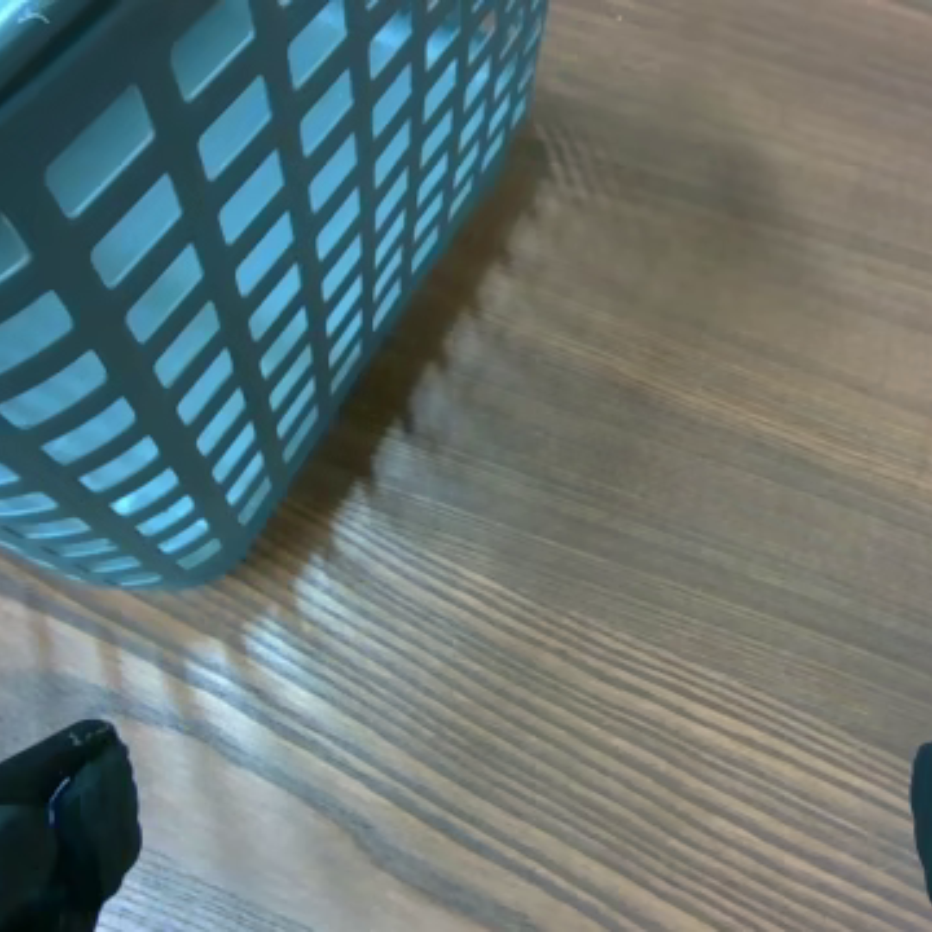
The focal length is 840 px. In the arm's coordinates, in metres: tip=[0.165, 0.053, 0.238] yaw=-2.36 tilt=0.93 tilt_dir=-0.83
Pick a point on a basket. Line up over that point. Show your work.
Basket: at (73, 257)
Going straight down, the gripper lands at: (493, 857)
Gap right in the image ≈ -0.089 m
Gap up in the image ≈ 0.099 m
Image right, in the arm's axes = (cos(yaw), sin(yaw)) = (cos(-2.36), sin(-2.36)) = (-0.710, -0.704)
Image up, in the arm's axes = (-sin(yaw), cos(yaw)) = (0.704, -0.710)
Move = gap right · image right + gap up · image up = -0.089 · (-0.710, -0.704) + 0.099 · (0.704, -0.710) = (0.133, -0.008) m
Target = tip + move = (0.165, 0.053) + (0.133, -0.008) = (0.298, 0.045) m
Distance to move = √(0.133² + (-0.008)²) = 0.133 m
Lined up before the move (within 0.02 m)? 0.133 ≥ 0.02, so no
